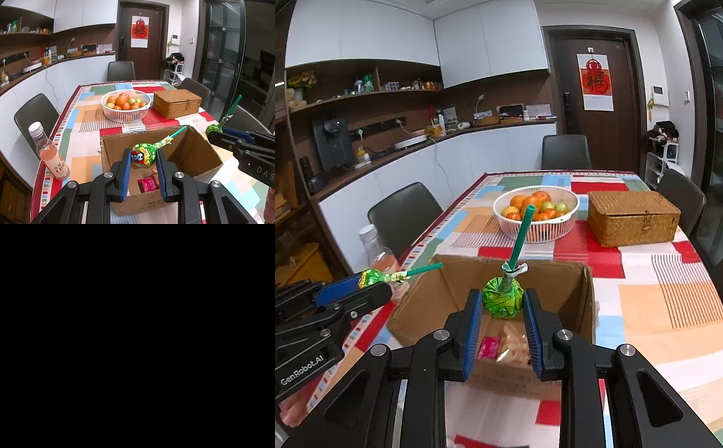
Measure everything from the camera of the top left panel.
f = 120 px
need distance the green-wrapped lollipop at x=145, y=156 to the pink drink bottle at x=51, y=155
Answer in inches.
About 11.1 in
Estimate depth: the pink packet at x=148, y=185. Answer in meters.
About 0.270 m
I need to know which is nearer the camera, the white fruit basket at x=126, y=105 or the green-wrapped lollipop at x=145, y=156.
The green-wrapped lollipop
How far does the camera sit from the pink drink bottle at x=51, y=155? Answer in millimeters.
About 248 mm
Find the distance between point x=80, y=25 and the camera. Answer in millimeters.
About 1349 mm
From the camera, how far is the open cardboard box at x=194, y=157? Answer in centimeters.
About 29.1 cm
